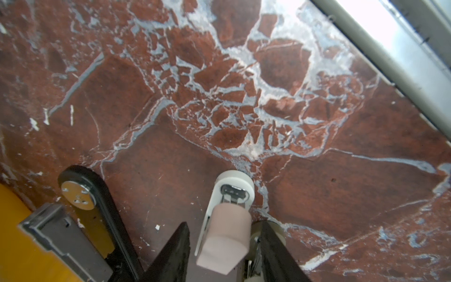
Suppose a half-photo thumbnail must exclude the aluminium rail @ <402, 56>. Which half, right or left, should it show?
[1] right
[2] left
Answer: 2
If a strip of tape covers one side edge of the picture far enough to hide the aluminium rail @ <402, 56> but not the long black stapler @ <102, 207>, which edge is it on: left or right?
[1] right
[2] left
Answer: 1
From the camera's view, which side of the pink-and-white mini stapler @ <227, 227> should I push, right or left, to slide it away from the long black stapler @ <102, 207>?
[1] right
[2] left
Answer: 2
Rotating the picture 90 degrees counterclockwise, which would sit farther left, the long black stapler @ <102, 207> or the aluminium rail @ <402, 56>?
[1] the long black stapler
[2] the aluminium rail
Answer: 2
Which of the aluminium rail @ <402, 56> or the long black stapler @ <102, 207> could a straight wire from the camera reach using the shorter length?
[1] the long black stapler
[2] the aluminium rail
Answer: 2
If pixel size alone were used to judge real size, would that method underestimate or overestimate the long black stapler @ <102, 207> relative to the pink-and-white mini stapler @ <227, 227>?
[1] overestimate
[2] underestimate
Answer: 2
